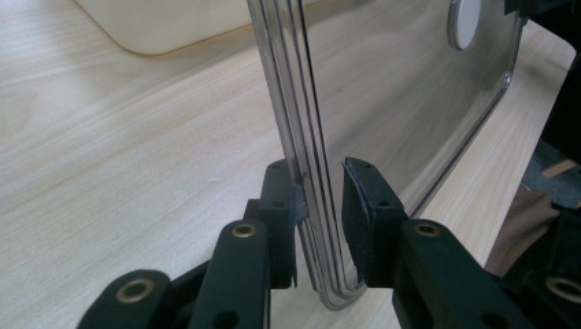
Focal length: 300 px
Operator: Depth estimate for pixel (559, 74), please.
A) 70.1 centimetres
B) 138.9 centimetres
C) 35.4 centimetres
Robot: C
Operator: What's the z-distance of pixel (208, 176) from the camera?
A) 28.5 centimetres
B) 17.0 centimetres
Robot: B
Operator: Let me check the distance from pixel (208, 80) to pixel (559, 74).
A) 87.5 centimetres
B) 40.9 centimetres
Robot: B
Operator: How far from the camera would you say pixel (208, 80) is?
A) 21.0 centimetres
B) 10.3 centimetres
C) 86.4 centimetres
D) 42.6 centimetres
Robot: A
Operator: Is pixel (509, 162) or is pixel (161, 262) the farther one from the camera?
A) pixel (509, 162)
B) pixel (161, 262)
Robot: A
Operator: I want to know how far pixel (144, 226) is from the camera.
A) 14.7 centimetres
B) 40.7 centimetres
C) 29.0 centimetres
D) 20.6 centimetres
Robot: A
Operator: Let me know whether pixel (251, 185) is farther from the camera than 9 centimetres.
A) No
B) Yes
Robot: B
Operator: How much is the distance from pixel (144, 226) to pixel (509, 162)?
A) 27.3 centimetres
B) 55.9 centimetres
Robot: A
